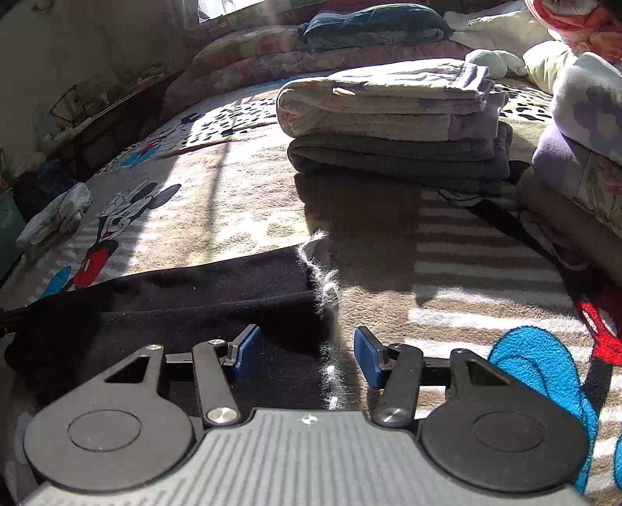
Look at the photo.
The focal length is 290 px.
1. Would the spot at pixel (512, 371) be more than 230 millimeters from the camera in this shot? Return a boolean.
False
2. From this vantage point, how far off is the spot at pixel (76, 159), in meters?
Somewhere near 1.111 meters.
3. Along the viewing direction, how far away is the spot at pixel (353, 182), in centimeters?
I'd say 30.8 centimeters.
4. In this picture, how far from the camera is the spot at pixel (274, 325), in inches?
7.6 inches or so.
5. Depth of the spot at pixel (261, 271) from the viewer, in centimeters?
24.2 centimeters or so.
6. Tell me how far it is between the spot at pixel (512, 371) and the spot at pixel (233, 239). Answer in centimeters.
Approximately 27.5 centimeters.
